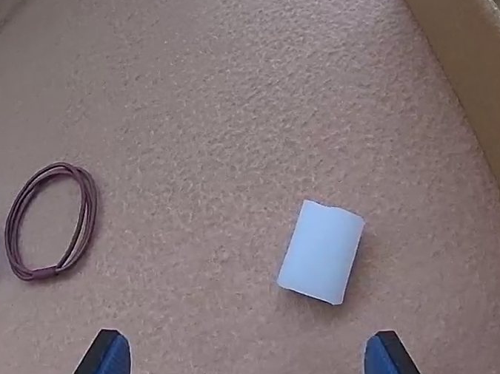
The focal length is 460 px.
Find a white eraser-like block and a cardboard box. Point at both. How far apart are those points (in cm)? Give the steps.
White eraser-like block: at (321, 251), depth ≈ 14.1 cm
Cardboard box: at (488, 41), depth ≈ 10.1 cm
Difference across the image ≈ 6.9 cm
Depth difference = 14.1 - 10.1 = 4.0 cm
Straight-line distance = √(difference across the image² + depth difference²) = √(6.9² + 4.0²) = 8.0 cm
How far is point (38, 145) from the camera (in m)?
0.203
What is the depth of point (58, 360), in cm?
16.7
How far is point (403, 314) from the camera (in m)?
0.139
